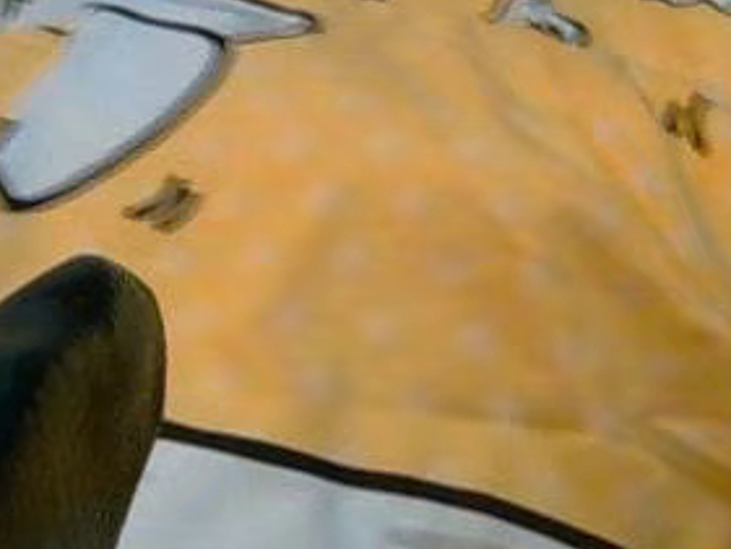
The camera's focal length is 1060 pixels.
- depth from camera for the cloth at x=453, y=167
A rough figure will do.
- 343 millimetres.
